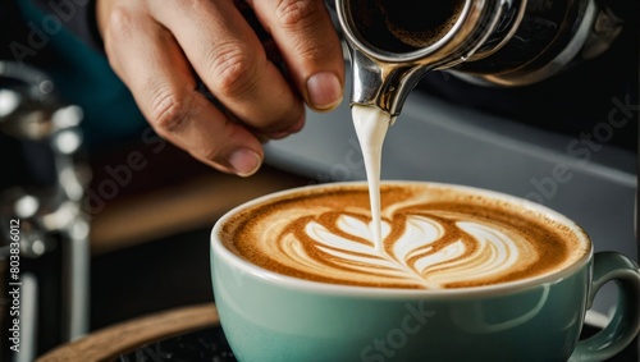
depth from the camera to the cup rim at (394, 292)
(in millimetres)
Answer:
I'd estimate 355 millimetres.
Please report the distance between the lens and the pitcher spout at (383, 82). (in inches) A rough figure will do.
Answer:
Roughly 14 inches.
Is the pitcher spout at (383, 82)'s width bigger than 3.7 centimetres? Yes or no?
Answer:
no
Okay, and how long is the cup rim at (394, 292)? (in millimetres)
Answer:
It measures roughly 104 millimetres.
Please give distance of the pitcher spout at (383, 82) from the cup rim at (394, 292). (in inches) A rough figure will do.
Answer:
Around 2 inches.
